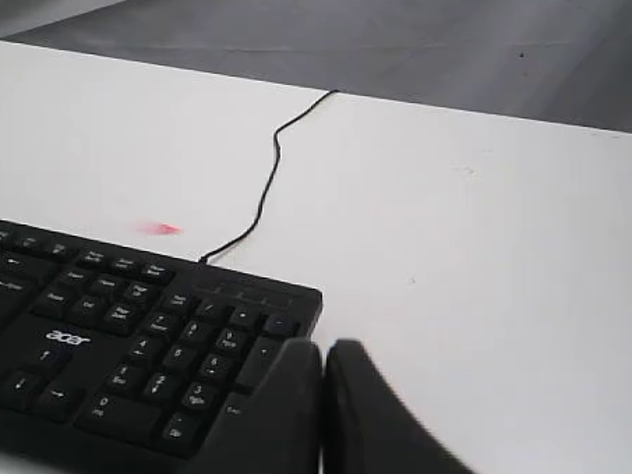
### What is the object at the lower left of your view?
A black Acer keyboard

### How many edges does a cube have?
A cube has twelve edges.

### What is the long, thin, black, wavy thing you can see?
The keyboard's cable

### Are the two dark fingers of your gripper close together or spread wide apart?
They are close together, with only a narrow gap between them.

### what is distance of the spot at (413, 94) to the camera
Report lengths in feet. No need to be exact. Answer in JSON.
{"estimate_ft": 4}

